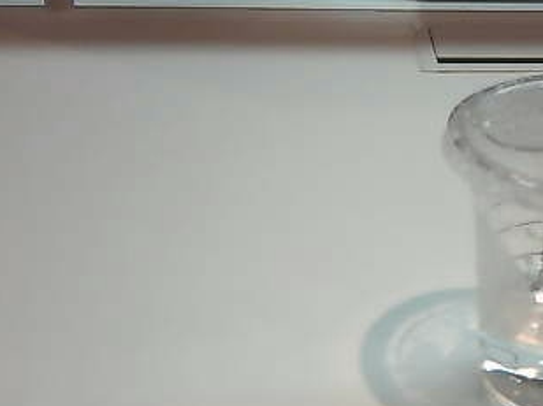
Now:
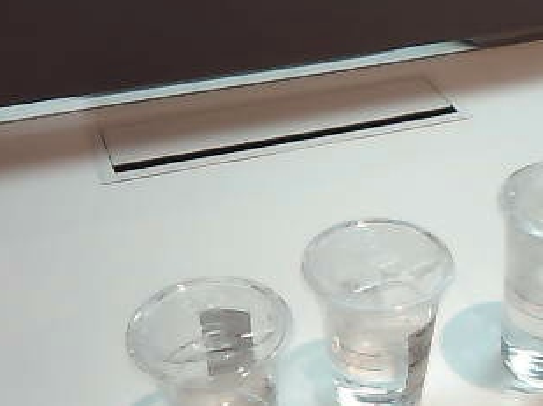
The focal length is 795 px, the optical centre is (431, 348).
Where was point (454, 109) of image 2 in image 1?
out of view
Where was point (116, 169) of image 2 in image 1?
[440, 61]
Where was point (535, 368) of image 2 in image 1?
out of view
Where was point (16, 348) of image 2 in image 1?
[273, 206]
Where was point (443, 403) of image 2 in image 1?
out of view
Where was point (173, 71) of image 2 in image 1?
out of view
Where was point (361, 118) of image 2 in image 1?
out of view
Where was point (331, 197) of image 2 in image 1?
out of view
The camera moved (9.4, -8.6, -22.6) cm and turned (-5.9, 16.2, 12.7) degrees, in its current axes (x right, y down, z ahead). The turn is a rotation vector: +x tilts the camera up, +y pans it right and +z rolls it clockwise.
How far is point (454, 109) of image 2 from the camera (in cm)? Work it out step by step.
Same point in image 1: out of view, so can't triangulate
Estimated depth ≈ 92.1 cm
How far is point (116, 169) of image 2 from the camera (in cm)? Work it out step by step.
Same point in image 1: (440, 61)
Lens distortion: small
With the camera's turn undone = (440, 61) rotated by (5.9, -16.2, -12.7) degrees = (126, -21)
Shift in y = -21 - 169 = -190 px
Pixels from centre = -21 - 348 = -369 px
Depth = (focal length * move down - pixels from centre * move ahead) / shift = (795 * (-8.6) - (-369) * (-22.6)) / (-190) = (-6837 - 8339.4) / (-190) = -15176.4 / (-190) = 79.9 cm
